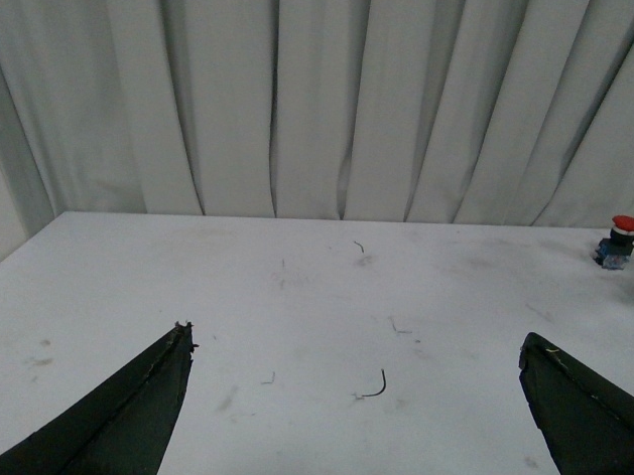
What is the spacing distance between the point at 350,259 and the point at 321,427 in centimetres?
28.2

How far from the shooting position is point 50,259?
22.40 inches

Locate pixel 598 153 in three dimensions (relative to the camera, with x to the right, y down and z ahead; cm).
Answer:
(43.3, -13.0, 61.6)

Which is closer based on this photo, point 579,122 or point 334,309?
point 334,309

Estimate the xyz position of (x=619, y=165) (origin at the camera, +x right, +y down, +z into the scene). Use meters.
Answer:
(0.475, -0.113, 0.628)

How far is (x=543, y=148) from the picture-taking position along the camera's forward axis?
612mm

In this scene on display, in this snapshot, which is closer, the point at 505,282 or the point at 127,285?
the point at 127,285

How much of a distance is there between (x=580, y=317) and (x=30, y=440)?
0.587 meters

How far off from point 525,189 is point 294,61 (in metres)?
0.421

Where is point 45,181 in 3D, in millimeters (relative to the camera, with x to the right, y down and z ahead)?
(-436, -90, 641)

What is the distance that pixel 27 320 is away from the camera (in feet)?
1.512

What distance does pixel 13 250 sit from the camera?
588 millimetres

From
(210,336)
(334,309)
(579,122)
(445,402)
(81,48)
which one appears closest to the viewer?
(445,402)

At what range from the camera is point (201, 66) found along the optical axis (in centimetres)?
54.4

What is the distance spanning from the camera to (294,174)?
0.644 m

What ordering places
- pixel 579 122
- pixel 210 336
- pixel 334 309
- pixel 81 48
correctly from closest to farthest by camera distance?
pixel 210 336 < pixel 334 309 < pixel 81 48 < pixel 579 122

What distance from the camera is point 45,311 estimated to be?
0.476 meters

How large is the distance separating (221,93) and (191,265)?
0.246 meters

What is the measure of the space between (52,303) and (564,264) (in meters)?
0.718

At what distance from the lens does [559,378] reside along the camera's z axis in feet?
0.276

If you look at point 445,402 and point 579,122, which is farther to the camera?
point 579,122

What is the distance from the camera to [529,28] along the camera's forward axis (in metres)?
0.512

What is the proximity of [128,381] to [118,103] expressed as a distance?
0.606 meters
